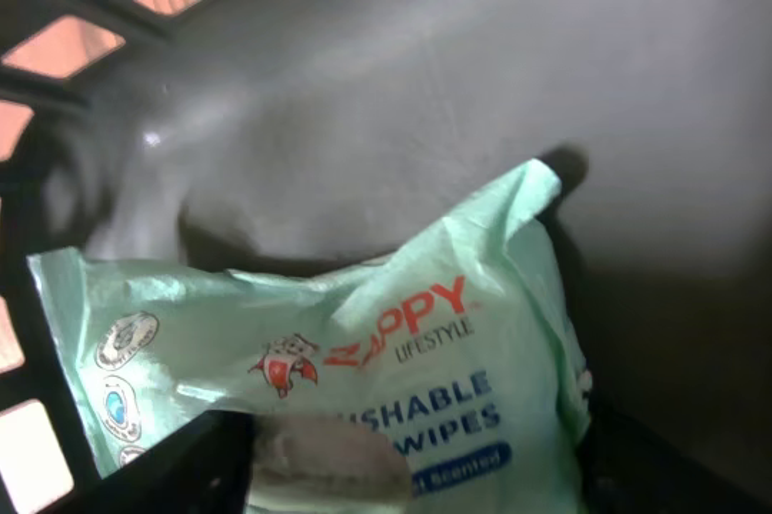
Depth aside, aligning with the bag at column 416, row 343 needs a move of 0.2 cm right and 2.7 cm up.
